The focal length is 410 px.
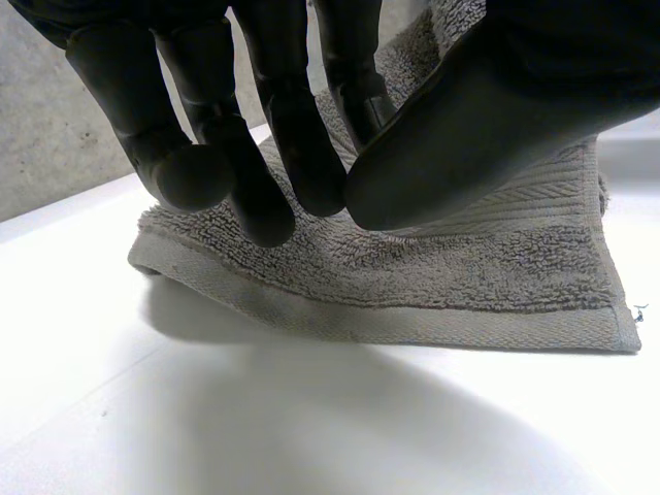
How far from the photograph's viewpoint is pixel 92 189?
62.7 cm

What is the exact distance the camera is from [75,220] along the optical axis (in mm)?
481

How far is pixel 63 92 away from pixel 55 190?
0.474ft

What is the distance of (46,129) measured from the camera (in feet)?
1.91

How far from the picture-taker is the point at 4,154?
553 millimetres

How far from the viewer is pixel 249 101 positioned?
818 mm

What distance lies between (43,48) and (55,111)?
0.275ft

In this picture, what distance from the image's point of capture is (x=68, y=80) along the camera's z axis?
0.59 metres

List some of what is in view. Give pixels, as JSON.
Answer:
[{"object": "towel", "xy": [464, 267]}]

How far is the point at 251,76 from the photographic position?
31.89 inches

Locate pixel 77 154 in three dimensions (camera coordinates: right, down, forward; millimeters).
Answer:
(-388, -148, 615)

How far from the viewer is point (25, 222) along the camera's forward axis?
524 mm

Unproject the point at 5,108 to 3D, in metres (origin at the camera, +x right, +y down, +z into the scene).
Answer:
(-0.442, -0.194, 0.546)
